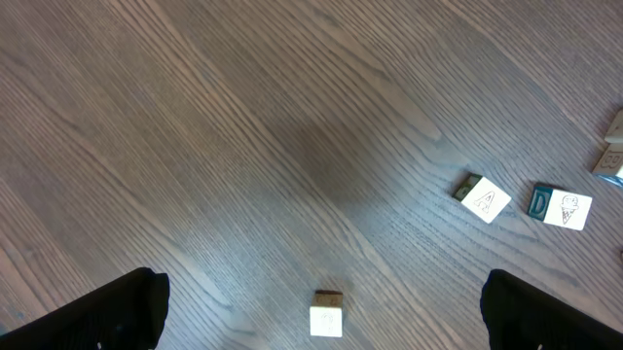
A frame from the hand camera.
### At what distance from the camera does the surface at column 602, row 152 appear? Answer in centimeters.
roughly 28.2 centimeters

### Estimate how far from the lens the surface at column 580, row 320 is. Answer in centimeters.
roughly 6.5 centimeters

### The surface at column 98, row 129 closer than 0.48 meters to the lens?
yes

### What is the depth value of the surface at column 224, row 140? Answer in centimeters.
roughly 33.6 centimeters

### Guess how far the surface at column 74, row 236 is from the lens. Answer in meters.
roughly 0.375 meters

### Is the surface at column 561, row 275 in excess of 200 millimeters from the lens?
yes

